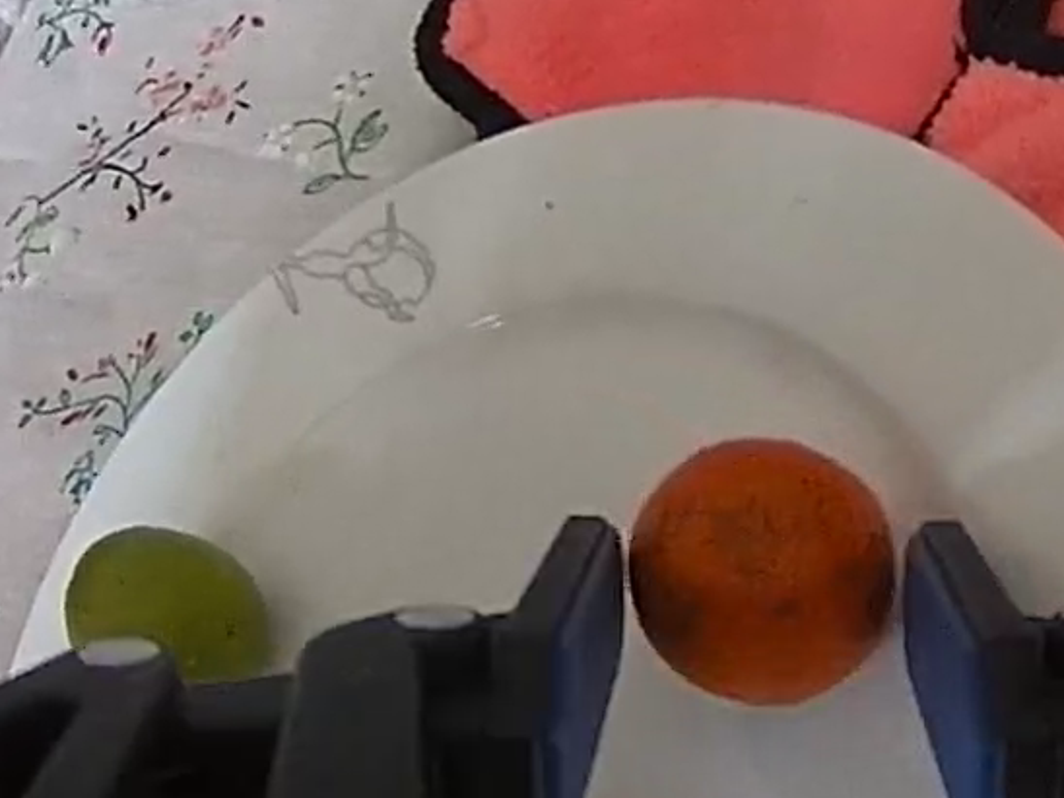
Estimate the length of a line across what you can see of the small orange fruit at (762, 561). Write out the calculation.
True span ≈ 3.1 cm
Endpoints: (762, 439), (762, 703)
Span in pixels = 703 - 439 = 264 px
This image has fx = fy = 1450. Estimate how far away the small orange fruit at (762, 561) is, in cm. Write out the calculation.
Depth = focal length · true span / span in pixels = 1450 · 3.1 / 264 = 17.0 cm
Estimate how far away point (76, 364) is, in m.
0.291
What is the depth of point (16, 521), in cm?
26.8
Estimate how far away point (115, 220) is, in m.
0.316
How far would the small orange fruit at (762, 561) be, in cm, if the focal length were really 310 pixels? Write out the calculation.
Depth = focal length · true span / span in pixels = 310 · 3.1 / 264 = 3.6 cm
